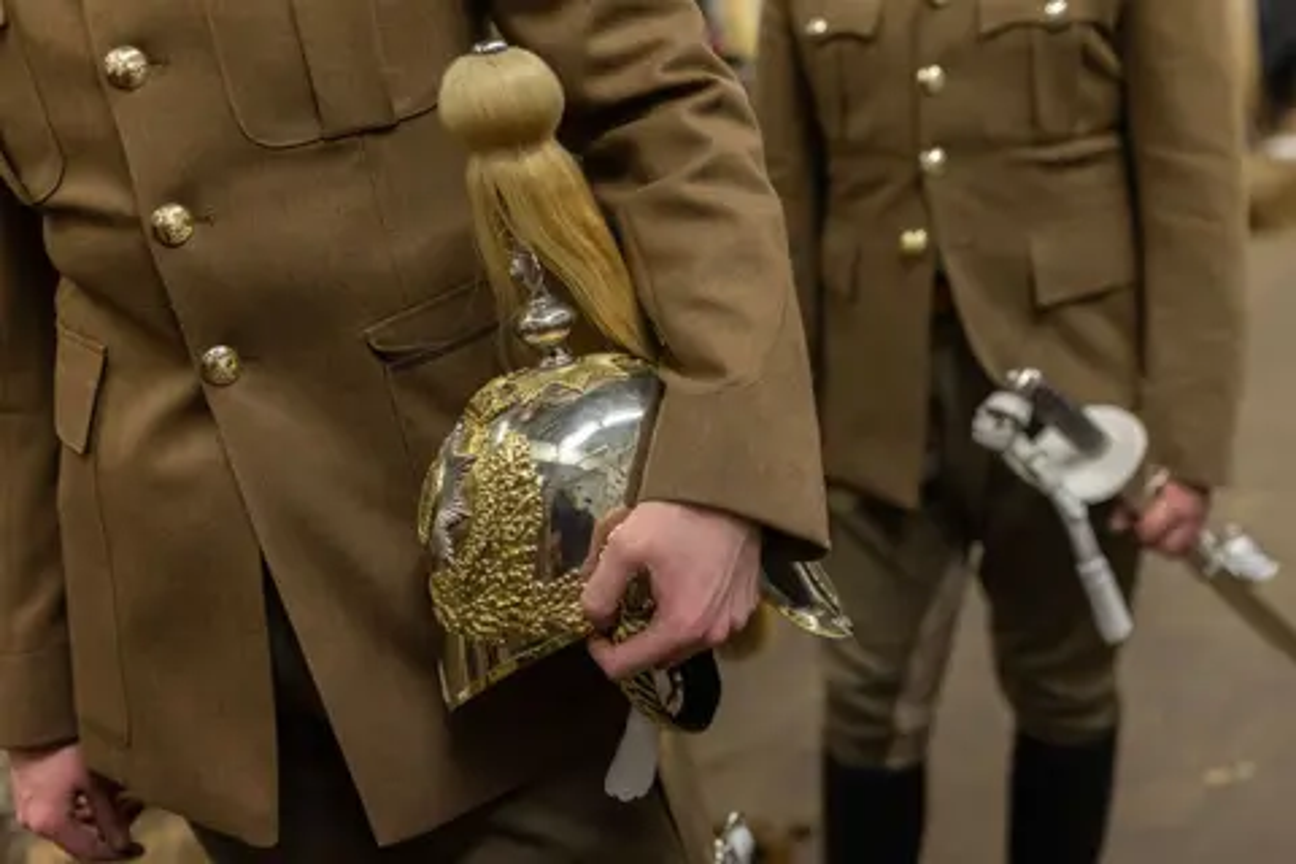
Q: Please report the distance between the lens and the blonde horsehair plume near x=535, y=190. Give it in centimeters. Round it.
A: 220 cm
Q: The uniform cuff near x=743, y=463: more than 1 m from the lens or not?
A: yes
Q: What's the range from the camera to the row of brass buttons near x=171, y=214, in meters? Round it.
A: 2.26 m
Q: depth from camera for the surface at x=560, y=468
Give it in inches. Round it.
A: 87 in
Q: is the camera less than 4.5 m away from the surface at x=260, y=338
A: yes
